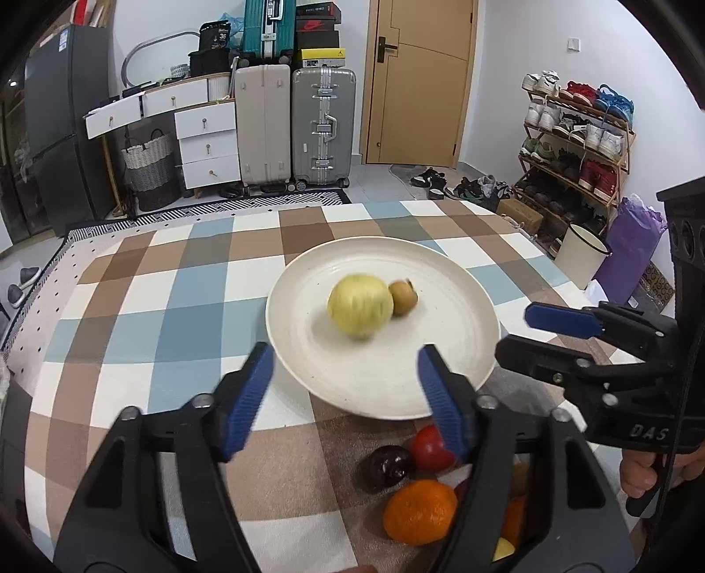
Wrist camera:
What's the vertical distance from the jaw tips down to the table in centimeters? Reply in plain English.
The tool tip's height over the table is 7.2 cm.
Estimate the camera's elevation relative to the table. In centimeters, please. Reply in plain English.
The camera is 18.4 cm above the table.
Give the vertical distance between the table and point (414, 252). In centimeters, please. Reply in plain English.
Point (414, 252) is 2.0 cm above the table.
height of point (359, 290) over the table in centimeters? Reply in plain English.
Point (359, 290) is 4.8 cm above the table.
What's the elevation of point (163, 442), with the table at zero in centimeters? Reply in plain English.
Point (163, 442) is 10.6 cm above the table.
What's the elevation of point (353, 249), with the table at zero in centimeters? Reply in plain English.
Relative to the table, the height of point (353, 249) is 1.8 cm.
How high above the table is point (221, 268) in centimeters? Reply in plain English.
Relative to the table, the height of point (221, 268) is 0.0 cm.
